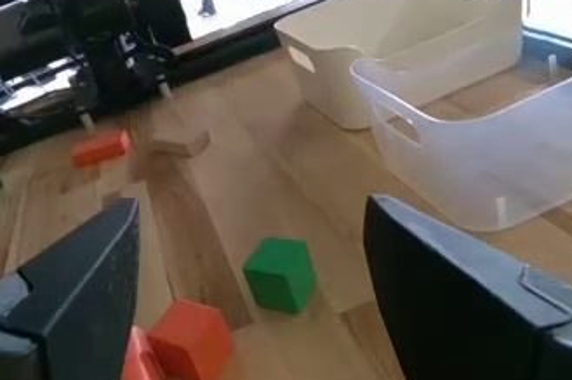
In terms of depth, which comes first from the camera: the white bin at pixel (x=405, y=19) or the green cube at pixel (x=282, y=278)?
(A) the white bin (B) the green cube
B
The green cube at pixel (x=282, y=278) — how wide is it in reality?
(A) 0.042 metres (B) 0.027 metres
A
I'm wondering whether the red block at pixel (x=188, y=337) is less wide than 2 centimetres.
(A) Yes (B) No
B
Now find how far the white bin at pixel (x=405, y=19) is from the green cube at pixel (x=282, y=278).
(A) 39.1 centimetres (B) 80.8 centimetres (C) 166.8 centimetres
A
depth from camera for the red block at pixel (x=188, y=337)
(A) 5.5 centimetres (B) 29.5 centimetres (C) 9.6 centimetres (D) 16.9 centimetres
B
